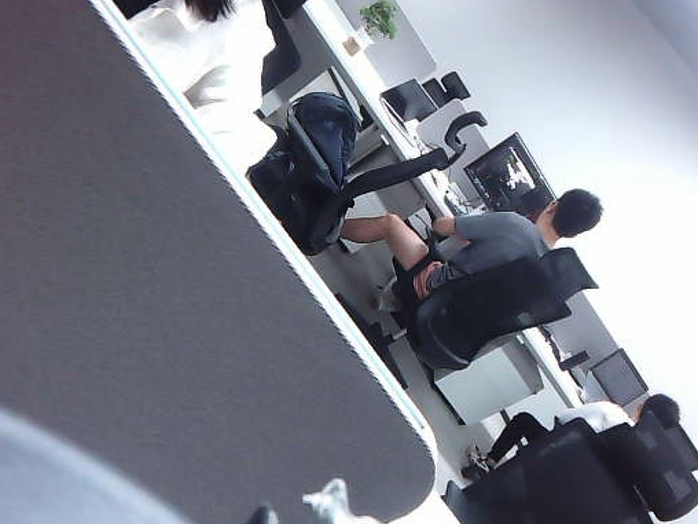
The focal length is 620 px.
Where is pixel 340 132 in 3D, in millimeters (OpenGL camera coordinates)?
(-34, 491, -2381)

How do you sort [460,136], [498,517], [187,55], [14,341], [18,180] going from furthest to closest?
[460,136], [498,517], [187,55], [14,341], [18,180]

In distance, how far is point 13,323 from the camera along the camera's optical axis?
32.7cm

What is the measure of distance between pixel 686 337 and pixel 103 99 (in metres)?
3.885

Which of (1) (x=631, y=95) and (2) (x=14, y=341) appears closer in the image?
(2) (x=14, y=341)

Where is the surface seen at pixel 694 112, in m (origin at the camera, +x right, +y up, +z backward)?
(2.011, 0.871, -3.651)

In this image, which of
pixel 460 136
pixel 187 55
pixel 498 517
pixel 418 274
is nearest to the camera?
pixel 187 55

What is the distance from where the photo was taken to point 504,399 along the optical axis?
3.940 meters

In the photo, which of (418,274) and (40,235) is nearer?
(40,235)

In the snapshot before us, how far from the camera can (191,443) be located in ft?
1.108

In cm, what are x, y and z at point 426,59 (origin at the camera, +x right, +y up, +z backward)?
(44.6, 115.9, -360.5)

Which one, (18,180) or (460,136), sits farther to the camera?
(460,136)

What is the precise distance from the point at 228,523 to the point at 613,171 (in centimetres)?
378.9

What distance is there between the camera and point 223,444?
0.335m

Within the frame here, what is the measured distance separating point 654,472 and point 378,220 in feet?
6.106

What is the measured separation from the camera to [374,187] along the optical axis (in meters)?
2.332

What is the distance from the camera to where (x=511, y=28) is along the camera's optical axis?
12.727 feet

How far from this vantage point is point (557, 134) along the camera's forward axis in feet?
12.389

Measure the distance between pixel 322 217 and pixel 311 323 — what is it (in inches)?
85.84

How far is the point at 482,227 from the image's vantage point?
294.9cm

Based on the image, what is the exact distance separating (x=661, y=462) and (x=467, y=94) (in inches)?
99.23

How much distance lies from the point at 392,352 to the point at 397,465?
11.304 ft

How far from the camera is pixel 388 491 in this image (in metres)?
0.329
